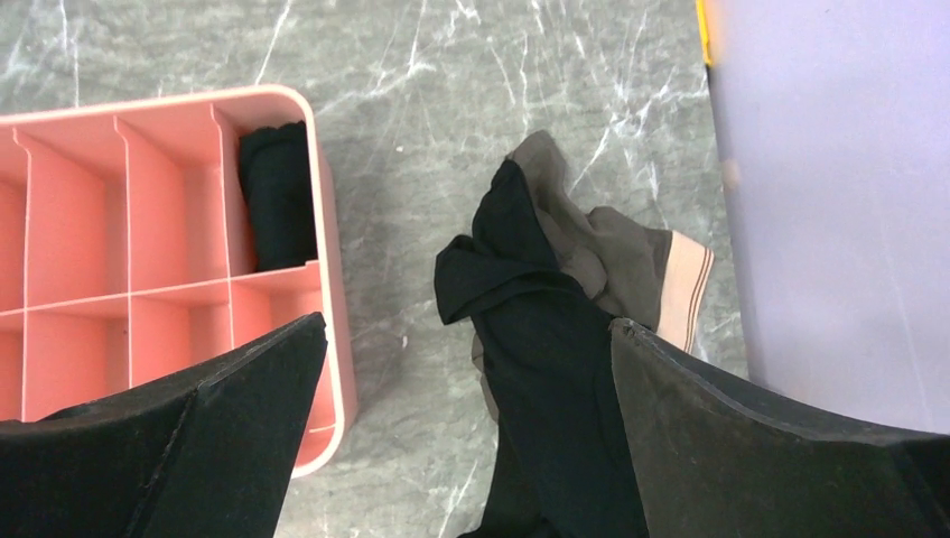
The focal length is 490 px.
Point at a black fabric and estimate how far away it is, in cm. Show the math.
Pixel: (275, 150)
Endpoints: (268, 128), (291, 266)
Apparent size = sqrt((291 - 268)**2 + (266 - 128)**2) = 140 px
Physical size ~ 9.6 cm
Depth = focal length * physical size / apparent size = 490 * 9.6 / 140 = 33.6 cm
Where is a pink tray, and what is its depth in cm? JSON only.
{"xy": [133, 294], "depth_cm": 29.0}
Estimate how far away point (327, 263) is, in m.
0.28
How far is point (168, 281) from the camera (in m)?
0.33
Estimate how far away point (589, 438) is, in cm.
30.3
